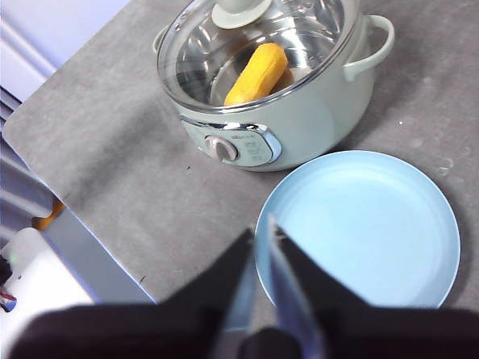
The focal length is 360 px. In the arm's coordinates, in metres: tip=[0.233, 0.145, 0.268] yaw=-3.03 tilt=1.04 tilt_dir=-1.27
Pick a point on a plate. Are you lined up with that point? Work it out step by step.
Plate: pixel (402, 214)
Spot straight below the gripper: (343, 355)
Error right in the image: about 0.077 m
Error up in the image: about 0.123 m
Image right, in the arm's axes = (cos(yaw), sin(yaw)) = (cos(-3.03), sin(-3.03)) = (-0.994, -0.111)
Image up, in the arm's axes = (-sin(yaw), cos(yaw)) = (0.111, -0.994)
Move = error right * image right + error up * image up = 0.077 * (-0.994, -0.111) + 0.123 * (0.111, -0.994) = (-0.063, -0.131) m
Goal = tip + move = (0.233, 0.145) + (-0.063, -0.131) = (0.170, 0.014) m
Length of the move = sqrt((-0.063)^2 + (-0.131)^2) = 0.145 m
Lined up (within 0.02 m)? 0.145 >= 0.02, so no
